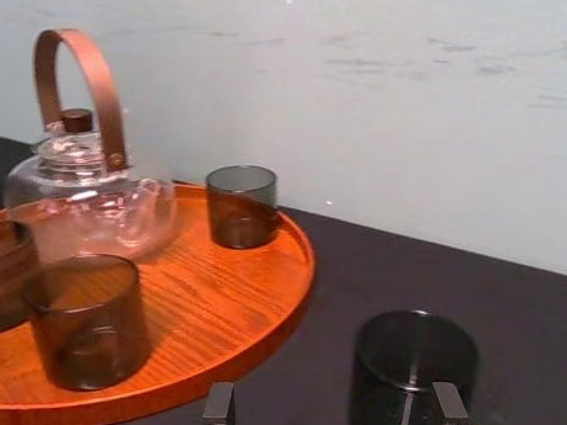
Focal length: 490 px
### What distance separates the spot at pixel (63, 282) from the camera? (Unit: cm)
31.8 centimetres

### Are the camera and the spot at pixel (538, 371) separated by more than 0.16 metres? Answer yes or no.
yes

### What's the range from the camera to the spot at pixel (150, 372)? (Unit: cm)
30.6 centimetres

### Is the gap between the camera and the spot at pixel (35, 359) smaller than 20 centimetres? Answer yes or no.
no

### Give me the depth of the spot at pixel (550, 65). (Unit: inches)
14.9 inches

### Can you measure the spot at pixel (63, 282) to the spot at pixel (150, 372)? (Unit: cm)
8.1 centimetres

